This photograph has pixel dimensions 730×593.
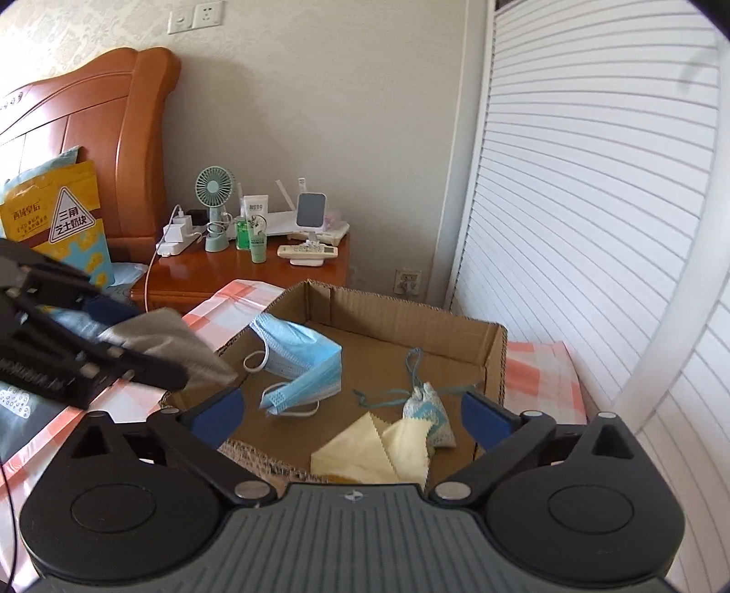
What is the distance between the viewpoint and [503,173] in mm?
677

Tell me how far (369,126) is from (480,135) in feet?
1.011

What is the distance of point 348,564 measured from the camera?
1.55 inches

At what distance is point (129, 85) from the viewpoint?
0.614 meters

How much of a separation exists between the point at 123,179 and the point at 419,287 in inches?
37.96

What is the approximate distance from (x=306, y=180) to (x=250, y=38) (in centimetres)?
47.8

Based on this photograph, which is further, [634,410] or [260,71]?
[260,71]

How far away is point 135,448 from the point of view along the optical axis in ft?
0.237

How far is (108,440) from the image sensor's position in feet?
0.205

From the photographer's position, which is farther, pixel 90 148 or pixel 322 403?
pixel 90 148

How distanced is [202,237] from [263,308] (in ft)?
1.679

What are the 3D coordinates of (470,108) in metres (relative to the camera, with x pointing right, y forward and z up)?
(0.325, 0.780, 0.569)

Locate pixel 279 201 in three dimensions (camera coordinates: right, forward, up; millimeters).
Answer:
(-220, 952, 329)

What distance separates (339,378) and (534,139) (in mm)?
578

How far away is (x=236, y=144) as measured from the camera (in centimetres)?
85.6

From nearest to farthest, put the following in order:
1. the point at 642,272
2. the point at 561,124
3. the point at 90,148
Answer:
1. the point at 642,272
2. the point at 561,124
3. the point at 90,148

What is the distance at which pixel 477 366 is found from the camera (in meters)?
0.394

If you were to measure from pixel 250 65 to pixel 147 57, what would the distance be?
0.304 metres

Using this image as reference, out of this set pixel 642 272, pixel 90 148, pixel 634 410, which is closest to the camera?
pixel 634 410

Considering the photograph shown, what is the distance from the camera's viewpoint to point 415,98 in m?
0.794

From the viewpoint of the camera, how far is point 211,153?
2.839 feet

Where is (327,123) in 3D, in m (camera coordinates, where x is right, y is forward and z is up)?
(-0.072, 0.838, 0.527)

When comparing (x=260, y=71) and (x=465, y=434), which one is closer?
(x=465, y=434)
